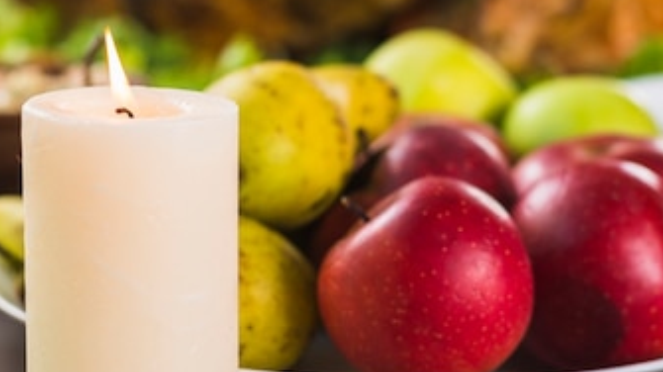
Prompt: Is the red apple at 428,283 more distant from the camera than 100 cm? (Y/N)
Response: N.

Prompt: Is the spot at pixel 258,240 more distant from the camera than 200 cm? (Y/N)
Response: N.

Prompt: Is the white pillar candle at 133,297 more distant from the camera than 200 cm? (Y/N)
Response: N.

Prompt: Is the spot at pixel 167,357 more distant from the camera than 160 cm? (Y/N)
Response: N.

